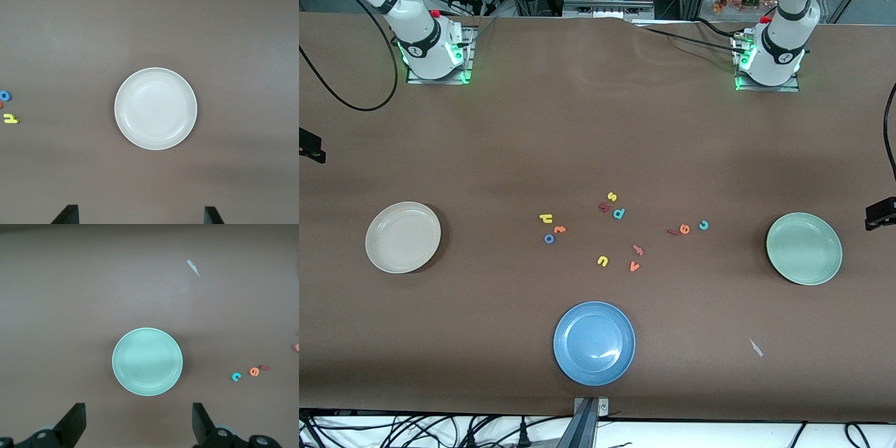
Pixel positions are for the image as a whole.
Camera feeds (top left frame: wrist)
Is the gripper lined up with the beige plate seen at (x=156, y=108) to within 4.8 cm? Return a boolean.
False

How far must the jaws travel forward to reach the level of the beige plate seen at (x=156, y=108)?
15.0 in

